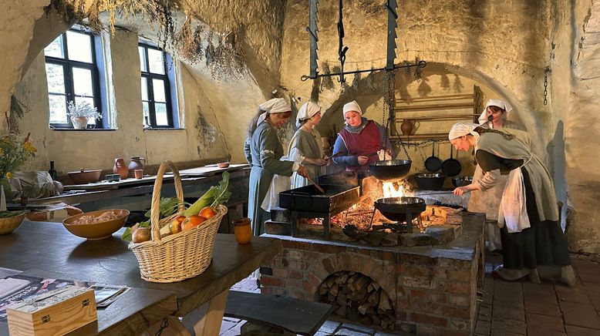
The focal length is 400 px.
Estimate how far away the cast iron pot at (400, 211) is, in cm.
301.6
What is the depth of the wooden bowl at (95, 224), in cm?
198.9
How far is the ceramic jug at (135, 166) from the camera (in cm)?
552.0
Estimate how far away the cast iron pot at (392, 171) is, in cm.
349.0
